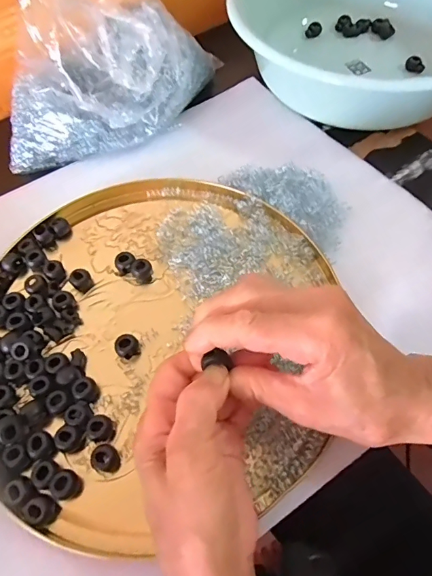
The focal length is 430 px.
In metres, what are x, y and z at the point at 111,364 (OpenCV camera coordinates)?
(-0.080, 0.058, 0.332)

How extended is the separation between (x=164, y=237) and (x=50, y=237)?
10.1 centimetres

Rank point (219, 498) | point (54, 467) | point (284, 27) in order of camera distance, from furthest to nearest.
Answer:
point (284, 27)
point (54, 467)
point (219, 498)

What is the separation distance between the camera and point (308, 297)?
0.23 metres

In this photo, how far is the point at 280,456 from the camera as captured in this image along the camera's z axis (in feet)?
0.96

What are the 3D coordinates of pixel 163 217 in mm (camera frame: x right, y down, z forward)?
(-49, -66, 397)

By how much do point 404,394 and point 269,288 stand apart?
8.8 cm

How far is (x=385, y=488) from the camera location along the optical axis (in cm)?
42.7

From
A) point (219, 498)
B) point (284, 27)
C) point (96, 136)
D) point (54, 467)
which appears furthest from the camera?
point (284, 27)

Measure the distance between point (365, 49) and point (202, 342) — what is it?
0.47 meters

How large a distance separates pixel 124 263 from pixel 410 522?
1.151 ft

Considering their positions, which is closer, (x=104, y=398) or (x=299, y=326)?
(x=299, y=326)

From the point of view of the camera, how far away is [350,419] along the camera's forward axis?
0.23 m

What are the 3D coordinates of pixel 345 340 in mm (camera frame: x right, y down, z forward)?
(63, 25, 215)

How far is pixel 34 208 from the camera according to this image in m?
0.42

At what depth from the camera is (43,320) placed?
33.7 cm

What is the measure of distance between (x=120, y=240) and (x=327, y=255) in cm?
18.5

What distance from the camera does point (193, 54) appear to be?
0.44 metres

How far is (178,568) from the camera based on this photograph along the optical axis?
21.3 cm

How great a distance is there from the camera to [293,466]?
11.45 inches

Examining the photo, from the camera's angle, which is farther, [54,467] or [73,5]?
[73,5]

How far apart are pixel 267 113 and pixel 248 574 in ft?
1.35
